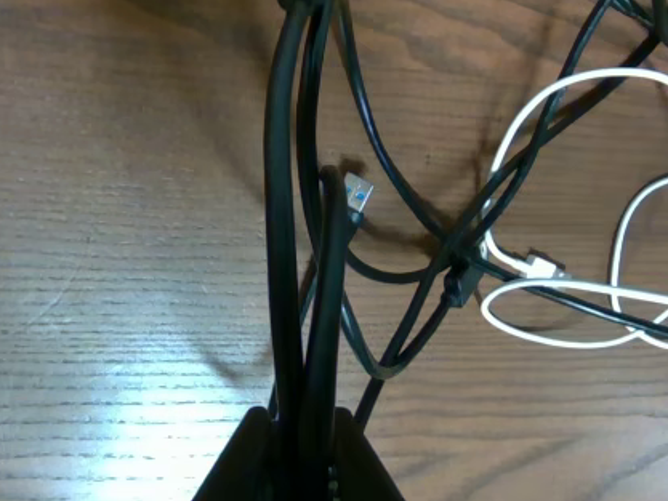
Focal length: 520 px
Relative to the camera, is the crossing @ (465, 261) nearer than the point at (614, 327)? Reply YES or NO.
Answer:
YES.
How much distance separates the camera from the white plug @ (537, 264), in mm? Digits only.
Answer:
258
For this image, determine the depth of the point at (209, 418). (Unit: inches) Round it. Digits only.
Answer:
9
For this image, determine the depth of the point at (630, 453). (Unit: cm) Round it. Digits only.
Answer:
31
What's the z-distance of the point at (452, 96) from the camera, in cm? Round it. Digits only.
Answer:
23
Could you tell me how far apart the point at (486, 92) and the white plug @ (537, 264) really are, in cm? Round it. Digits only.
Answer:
9
